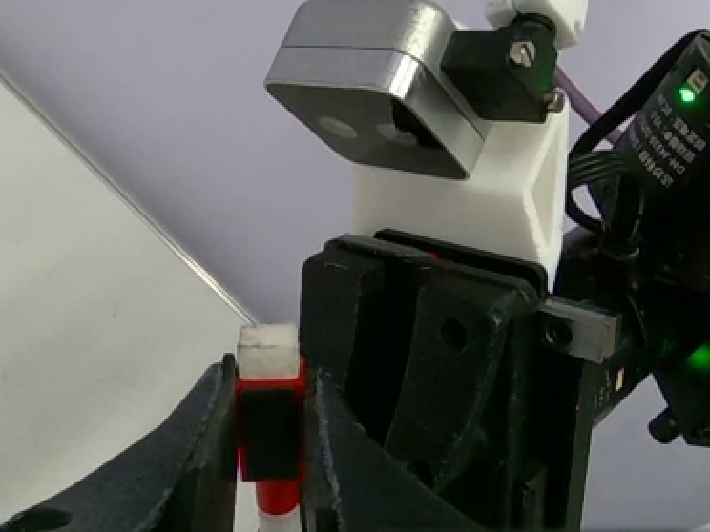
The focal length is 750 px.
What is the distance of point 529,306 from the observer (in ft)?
0.549

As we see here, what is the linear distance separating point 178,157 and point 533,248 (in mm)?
663

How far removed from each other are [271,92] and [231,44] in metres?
0.585

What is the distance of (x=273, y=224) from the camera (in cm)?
78.8

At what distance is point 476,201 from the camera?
0.589ft

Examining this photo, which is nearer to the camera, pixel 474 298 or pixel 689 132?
pixel 474 298

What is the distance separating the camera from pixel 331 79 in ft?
0.529

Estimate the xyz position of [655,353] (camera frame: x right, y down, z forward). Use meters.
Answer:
(0.098, 0.029, 0.249)

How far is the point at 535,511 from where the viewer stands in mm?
184

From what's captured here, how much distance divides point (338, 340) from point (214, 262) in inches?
26.07

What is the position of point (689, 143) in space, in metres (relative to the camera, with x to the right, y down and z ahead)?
(0.089, -0.032, 0.206)

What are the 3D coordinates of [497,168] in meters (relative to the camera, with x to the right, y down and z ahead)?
(0.032, -0.022, 0.175)

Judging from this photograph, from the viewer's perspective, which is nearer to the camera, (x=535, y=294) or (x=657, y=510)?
(x=535, y=294)

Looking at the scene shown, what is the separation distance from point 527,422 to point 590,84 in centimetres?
53.6

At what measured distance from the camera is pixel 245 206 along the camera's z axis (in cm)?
78.9

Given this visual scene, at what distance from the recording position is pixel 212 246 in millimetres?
819

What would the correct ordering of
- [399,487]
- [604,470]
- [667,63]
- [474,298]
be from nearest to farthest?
[399,487], [474,298], [667,63], [604,470]

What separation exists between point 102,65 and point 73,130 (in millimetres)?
85

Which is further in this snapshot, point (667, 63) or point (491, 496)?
point (667, 63)

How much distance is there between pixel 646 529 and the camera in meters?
0.806

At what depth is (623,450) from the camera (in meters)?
0.779

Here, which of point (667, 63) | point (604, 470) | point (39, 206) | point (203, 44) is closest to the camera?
point (667, 63)

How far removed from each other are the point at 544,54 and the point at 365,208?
0.209ft
